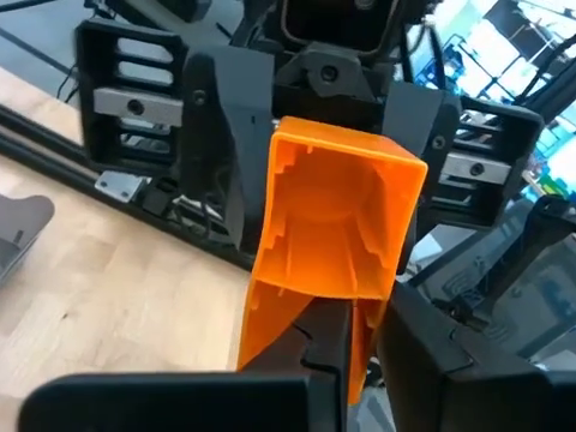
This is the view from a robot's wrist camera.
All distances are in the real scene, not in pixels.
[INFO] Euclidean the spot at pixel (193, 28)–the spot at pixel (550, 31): 4.767 metres
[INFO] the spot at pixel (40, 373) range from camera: 0.397 metres
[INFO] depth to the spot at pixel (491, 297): 0.746 metres
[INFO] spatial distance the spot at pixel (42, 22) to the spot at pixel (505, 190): 2.925 metres
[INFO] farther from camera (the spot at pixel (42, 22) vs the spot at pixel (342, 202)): the spot at pixel (42, 22)
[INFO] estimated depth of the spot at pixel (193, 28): 0.886 metres
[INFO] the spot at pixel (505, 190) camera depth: 0.167 metres
